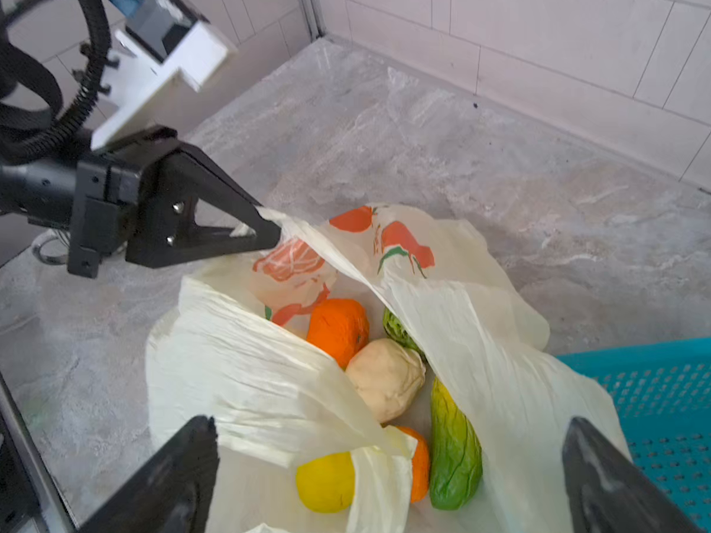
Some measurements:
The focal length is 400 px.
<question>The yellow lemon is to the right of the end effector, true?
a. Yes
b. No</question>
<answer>b</answer>
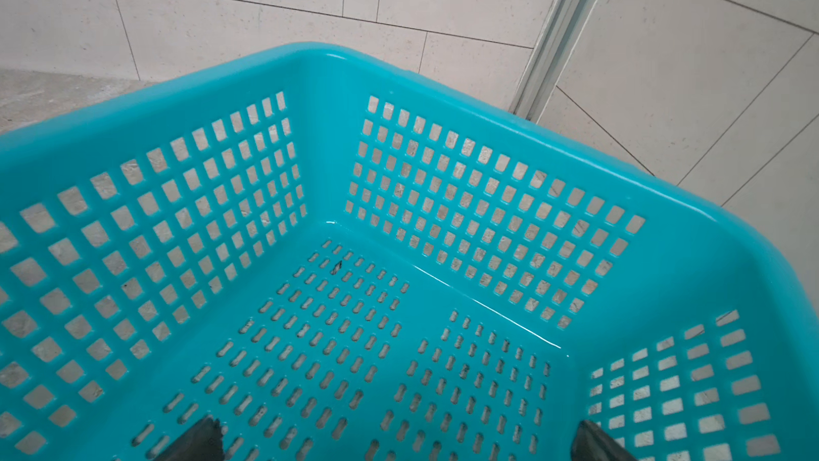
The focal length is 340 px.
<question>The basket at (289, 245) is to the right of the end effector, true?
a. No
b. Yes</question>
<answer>a</answer>
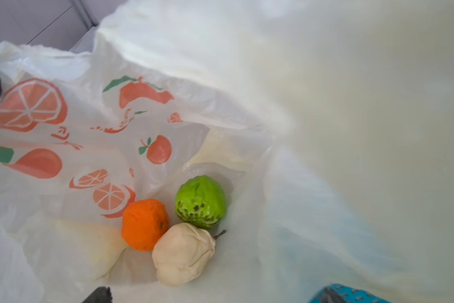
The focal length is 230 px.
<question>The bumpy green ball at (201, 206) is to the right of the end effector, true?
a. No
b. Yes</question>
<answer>a</answer>
